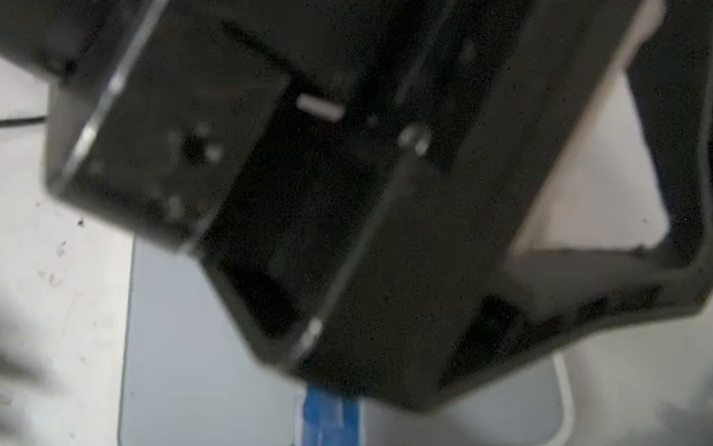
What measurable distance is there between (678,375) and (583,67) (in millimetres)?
148

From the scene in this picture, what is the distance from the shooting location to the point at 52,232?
0.155 m

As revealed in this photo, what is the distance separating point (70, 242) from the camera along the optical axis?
6.10 inches

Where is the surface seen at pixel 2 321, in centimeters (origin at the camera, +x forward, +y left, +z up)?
(14.5, 9.2, -2.4)

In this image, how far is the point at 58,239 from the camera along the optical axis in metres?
0.155

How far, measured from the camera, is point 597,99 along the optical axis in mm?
49

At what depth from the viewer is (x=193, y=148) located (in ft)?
0.156

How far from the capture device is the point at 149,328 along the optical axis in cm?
15.0

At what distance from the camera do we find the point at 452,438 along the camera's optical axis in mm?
151

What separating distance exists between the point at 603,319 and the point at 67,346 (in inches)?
5.04

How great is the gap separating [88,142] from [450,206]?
29 mm

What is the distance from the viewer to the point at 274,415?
0.483 feet

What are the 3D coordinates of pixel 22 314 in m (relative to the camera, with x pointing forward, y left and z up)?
(0.147, 0.088, -0.022)

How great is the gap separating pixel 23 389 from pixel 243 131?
0.126m

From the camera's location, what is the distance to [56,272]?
15.2 centimetres

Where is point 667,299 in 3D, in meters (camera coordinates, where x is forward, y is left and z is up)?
(0.093, -0.048, -0.011)

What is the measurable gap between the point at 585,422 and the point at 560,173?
0.419 ft

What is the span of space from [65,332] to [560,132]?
0.140 meters
